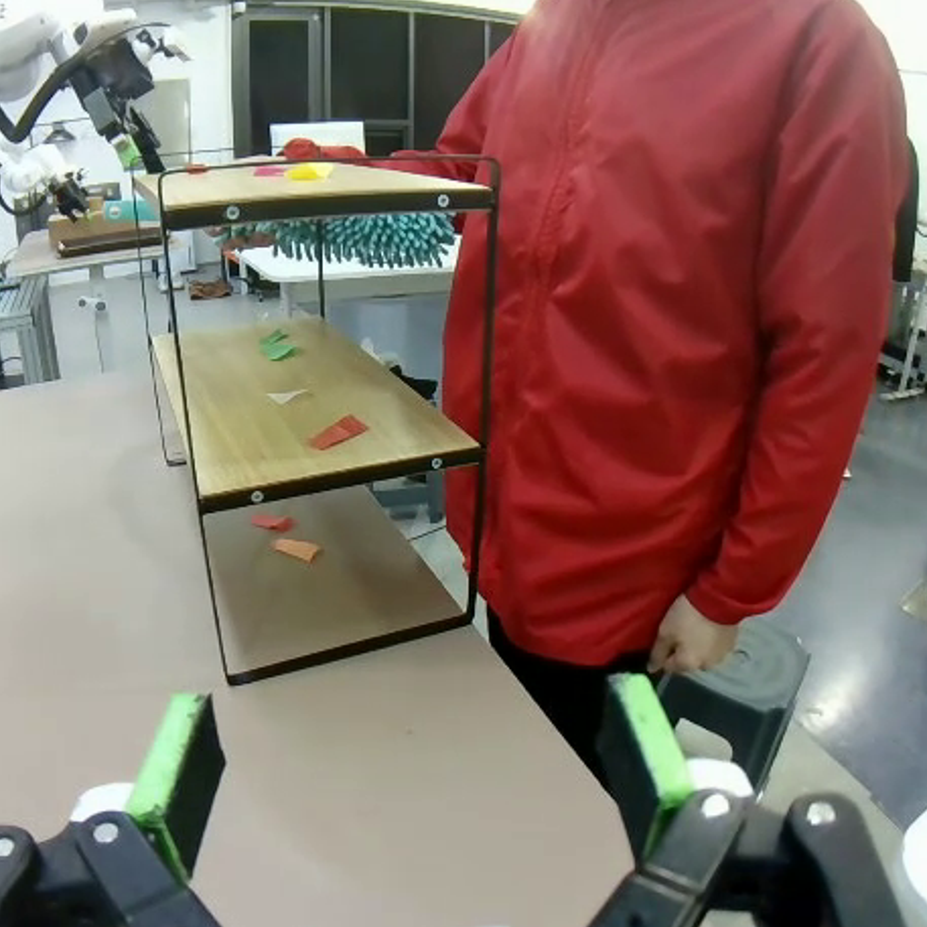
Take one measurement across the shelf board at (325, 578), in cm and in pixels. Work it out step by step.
Real size ≈ 19.3 cm
Opposite edges: (217, 600), (422, 560)
Size in the image = √((422 - 217)² + (600 - 560)²) = 209 px
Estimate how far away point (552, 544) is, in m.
0.631
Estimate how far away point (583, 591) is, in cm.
62.7
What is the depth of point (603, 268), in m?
0.517
